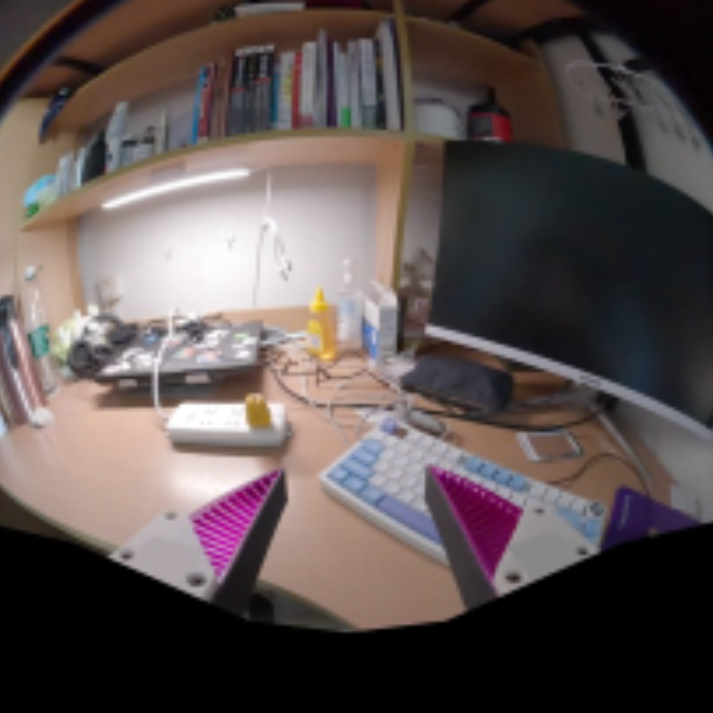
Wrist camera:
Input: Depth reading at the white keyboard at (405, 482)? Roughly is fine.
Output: It's roughly 31 cm from the lens.
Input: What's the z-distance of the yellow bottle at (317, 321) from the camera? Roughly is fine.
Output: It's roughly 63 cm from the lens.
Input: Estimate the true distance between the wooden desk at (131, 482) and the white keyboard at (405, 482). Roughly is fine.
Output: roughly 35 cm
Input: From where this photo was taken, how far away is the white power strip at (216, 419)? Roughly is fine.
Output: 40 cm from the camera.
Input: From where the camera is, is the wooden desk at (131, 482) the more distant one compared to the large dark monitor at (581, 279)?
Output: No
